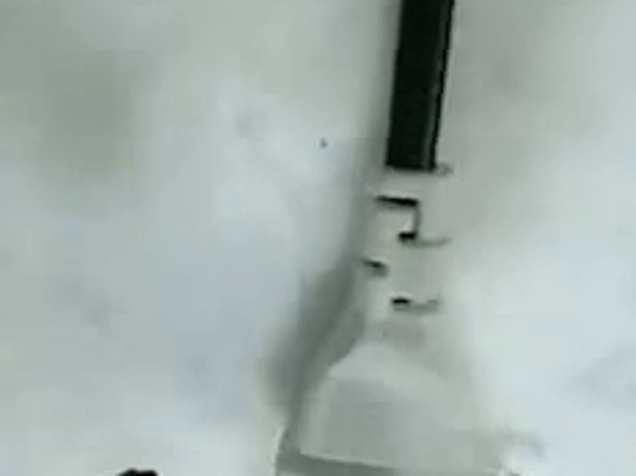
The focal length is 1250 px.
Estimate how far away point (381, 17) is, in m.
0.130
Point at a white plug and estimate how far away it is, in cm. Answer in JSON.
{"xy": [386, 433], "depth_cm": 15.5}
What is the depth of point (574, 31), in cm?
12.9
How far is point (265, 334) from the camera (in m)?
0.149
